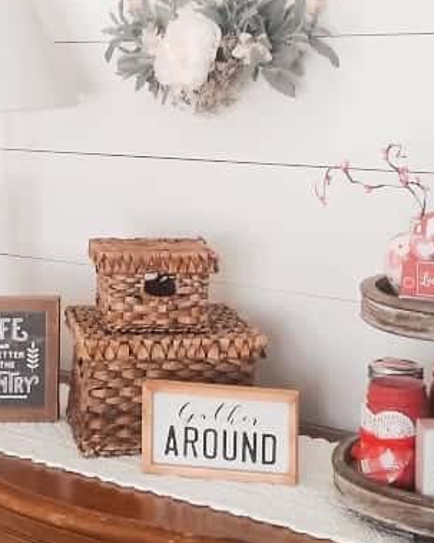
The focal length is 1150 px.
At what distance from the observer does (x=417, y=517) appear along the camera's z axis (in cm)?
130

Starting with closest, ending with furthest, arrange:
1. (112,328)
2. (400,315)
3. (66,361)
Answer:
1. (400,315)
2. (112,328)
3. (66,361)

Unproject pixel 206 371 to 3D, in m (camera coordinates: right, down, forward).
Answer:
(-0.01, 0.14, 1.62)

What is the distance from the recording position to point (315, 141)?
5.86 feet

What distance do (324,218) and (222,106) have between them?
0.82ft

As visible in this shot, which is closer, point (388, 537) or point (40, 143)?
point (388, 537)

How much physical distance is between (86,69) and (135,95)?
0.40ft

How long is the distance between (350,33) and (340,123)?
138 mm

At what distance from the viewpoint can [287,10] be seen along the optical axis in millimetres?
1750

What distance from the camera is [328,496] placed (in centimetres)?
147

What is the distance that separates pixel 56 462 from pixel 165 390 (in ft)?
0.63

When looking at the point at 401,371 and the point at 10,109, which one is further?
the point at 10,109

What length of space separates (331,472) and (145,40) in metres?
0.75

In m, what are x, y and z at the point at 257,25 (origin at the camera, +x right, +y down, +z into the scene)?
(0.06, -0.38, 1.75)

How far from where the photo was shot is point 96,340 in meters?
1.61

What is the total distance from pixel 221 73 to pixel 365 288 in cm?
53

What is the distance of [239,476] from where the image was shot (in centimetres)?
152

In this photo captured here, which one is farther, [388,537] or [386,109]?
[386,109]

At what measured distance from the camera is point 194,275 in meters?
1.65

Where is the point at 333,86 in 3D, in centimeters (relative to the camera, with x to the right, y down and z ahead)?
(18, -29, 176)

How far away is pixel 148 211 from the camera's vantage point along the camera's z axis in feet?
6.57

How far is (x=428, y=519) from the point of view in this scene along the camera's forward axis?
1288mm

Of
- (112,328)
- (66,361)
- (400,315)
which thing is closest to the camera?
(400,315)
